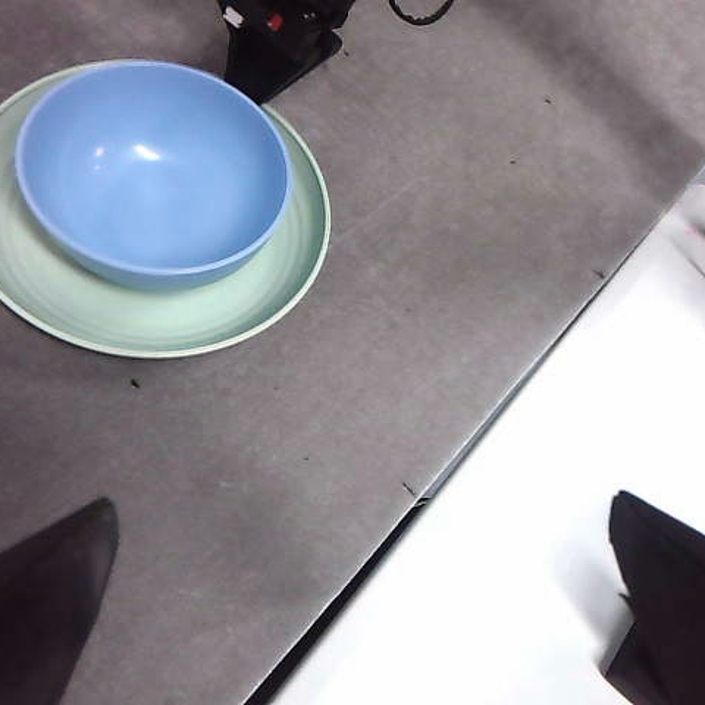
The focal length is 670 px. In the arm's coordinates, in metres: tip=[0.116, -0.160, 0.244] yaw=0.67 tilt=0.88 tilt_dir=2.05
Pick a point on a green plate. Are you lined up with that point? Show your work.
Green plate: pixel (88, 312)
Where the gripper would land if it went straight down: (265, 642)
Offset right in the image: about -0.105 m
Offset up in the image: about 0.160 m
Image right, in the arm's axes = (cos(yaw), sin(yaw)) = (cos(0.67), sin(0.67)) = (0.784, 0.621)
Image up, in the arm's axes = (-sin(yaw), cos(yaw)) = (-0.621, 0.784)
Move = offset right * image right + offset up * image up = -0.105 * (0.784, 0.621) + 0.160 * (-0.621, 0.784) = (-0.182, 0.060) m
New position = tip + move = (0.116, -0.160) + (-0.182, 0.060) = (-0.066, -0.100) m
Distance to move = sqrt((-0.182)^2 + 0.060^2) = 0.192 m
Lined up (within 0.02 m)? 0.192 >= 0.02, so no
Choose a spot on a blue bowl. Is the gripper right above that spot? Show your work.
Blue bowl: pixel (154, 172)
Where the gripper would land if it went straight down: (265, 642)
Offset right in the image: about -0.085 m
Offset up in the image: about 0.258 m
Image right, in the arm's axes = (cos(yaw), sin(yaw)) = (cos(0.67), sin(0.67)) = (0.784, 0.621)
Image up, in the arm's axes = (-sin(yaw), cos(yaw)) = (-0.621, 0.784)
Move = offset right * image right + offset up * image up = -0.085 * (0.784, 0.621) + 0.258 * (-0.621, 0.784) = (-0.227, 0.149) m
New position = tip + move = (0.116, -0.160) + (-0.227, 0.149) = (-0.111, -0.011) m
Distance to move = sqrt((-0.227)^2 + 0.149^2) = 0.272 m
Lined up (within 0.02 m)? 0.272 >= 0.02, so no
